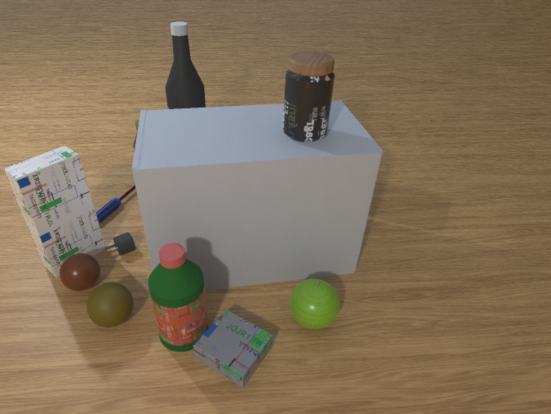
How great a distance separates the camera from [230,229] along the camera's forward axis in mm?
555

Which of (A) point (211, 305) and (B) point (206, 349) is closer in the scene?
(B) point (206, 349)

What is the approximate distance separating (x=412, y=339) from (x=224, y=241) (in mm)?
293

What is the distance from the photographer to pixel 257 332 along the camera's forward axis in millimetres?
529

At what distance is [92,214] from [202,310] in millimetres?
257

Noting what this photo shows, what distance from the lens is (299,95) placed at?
500 millimetres

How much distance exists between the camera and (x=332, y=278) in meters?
0.65

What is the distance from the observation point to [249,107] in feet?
2.06

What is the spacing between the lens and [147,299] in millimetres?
598

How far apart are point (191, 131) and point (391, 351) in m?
0.40

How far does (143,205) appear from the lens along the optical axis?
504mm

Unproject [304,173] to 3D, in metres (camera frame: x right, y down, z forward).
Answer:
(0.037, -0.043, 0.524)

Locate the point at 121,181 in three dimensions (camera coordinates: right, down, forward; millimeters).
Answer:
(-326, -53, 843)

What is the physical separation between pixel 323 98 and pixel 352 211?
16.7 centimetres

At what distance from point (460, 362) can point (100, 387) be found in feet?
1.51

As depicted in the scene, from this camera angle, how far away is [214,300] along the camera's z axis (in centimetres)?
60.3

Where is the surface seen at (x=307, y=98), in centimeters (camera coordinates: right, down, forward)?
(3.9, -13.4, 49.9)

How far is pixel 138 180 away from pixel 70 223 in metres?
0.20

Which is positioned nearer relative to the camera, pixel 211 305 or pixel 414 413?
pixel 414 413

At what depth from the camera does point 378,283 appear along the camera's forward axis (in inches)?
25.40
